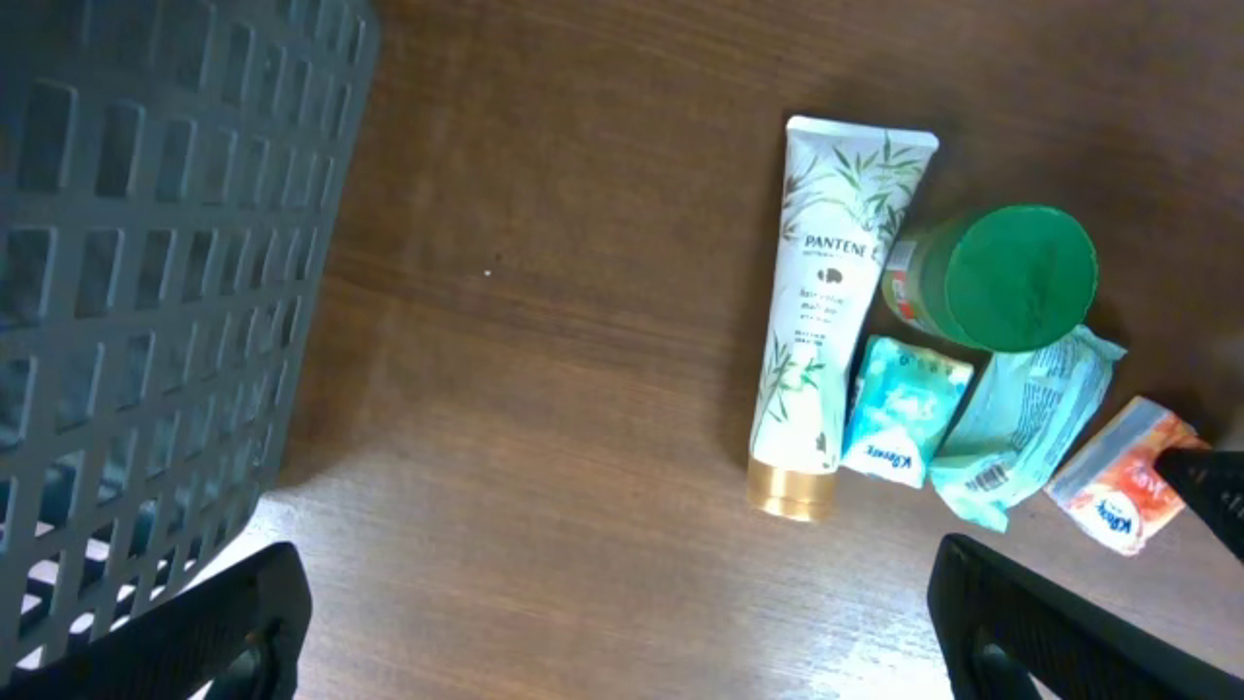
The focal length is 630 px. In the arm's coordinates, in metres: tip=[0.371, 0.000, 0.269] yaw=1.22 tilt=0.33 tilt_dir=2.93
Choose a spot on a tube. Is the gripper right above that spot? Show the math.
Tube: pixel (858, 164)
Going straight down, the gripper lands at: (644, 346)
Offset right in the image ≈ 0.109 m
Offset up in the image ≈ 0.101 m
Image right, in the arm's axes = (cos(yaw), sin(yaw)) = (cos(1.22), sin(1.22)) = (0.344, 0.939)
Image up, in the arm's axes = (-sin(yaw), cos(yaw)) = (-0.939, 0.344)
Move = offset right × image right + offset up × image up = 0.109 × (0.344, 0.939) + 0.101 × (-0.939, 0.344) = (-0.057, 0.137) m
Target = tip + move = (0.371, 0.000) + (-0.057, 0.137) = (0.314, 0.137) m
Length of the move = √((-0.057)² + 0.137²) = 0.148 m
Lined up (within 0.02 m)? 0.148 ≥ 0.02, so no
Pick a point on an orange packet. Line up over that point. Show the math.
Orange packet: pixel (1108, 489)
Going straight down, the gripper lands at: (644, 346)
Offset right in the image ≈ 0.258 m
Offset up in the image ≈ -0.072 m
Image right, in the arm's axes = (cos(yaw), sin(yaw)) = (cos(1.22), sin(1.22)) = (0.344, 0.939)
Image up, in the arm's axes = (-sin(yaw), cos(yaw)) = (-0.939, 0.344)
Move = offset right × image right + offset up × image up = 0.258 × (0.344, 0.939) + (-0.072) × (-0.939, 0.344) = (0.156, 0.217) m
Target = tip + move = (0.371, 0.000) + (0.156, 0.217) = (0.527, 0.217) m
Length of the move = √(0.156² + 0.217²) = 0.267 m
Already lined up (within 0.02 m)? 0.267 ≥ 0.02, so no
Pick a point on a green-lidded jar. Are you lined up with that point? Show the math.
Green-lidded jar: pixel (992, 275)
Going straight down, the gripper lands at: (644, 346)
Offset right in the image ≈ 0.152 m
Offset up in the image ≈ 0.045 m
Image right, in the arm's axes = (cos(yaw), sin(yaw)) = (cos(1.22), sin(1.22)) = (0.344, 0.939)
Image up, in the arm's axes = (-sin(yaw), cos(yaw)) = (-0.939, 0.344)
Move = offset right × image right + offset up × image up = 0.152 × (0.344, 0.939) + 0.045 × (-0.939, 0.344) = (0.010, 0.158) m
Target = tip + move = (0.371, 0.000) + (0.010, 0.158) = (0.381, 0.158) m
Length of the move = √(0.010² + 0.158²) = 0.158 m
Lined up (within 0.02 m)? 0.158 ≥ 0.02, so no
